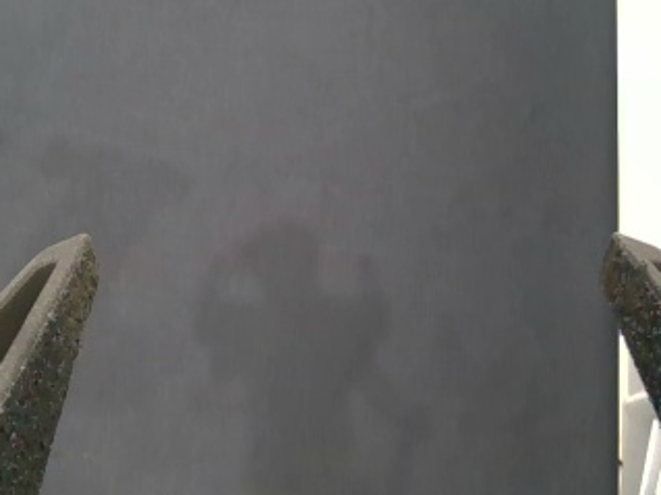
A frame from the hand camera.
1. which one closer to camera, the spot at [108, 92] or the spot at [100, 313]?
the spot at [100, 313]
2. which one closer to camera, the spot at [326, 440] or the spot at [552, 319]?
the spot at [326, 440]
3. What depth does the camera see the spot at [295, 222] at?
49.9 centimeters
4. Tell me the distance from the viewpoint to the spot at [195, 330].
45.2 centimeters
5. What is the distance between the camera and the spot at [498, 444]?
46.0 centimeters
